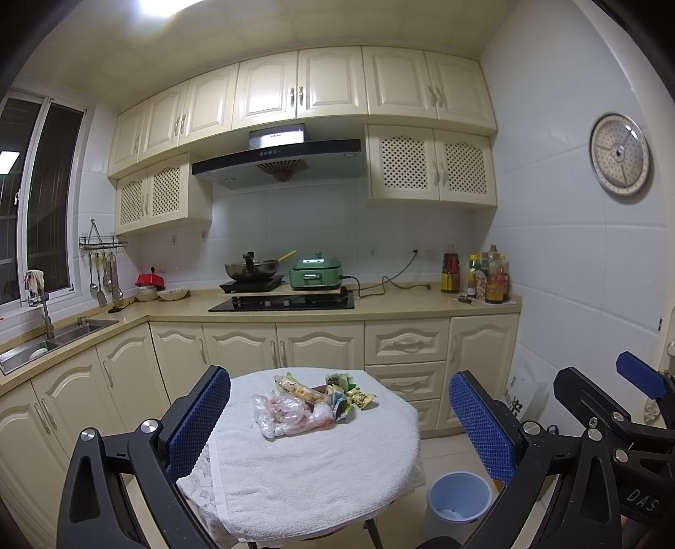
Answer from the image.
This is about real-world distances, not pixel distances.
the spot at <282, 199> to the spot at <523, 191> straight line = 143cm
depth to the light blue bin = 76cm
more remote of the spot at <255, 228> and the counter at <379, 308> = the spot at <255, 228>
Distance (the spot at <475, 345>, the spot at <314, 305>) = 84cm
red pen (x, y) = not in frame
farther from camera (the spot at <238, 176> vs the white towel at <313, 476>) = the spot at <238, 176>
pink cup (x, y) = can't see any pink cup
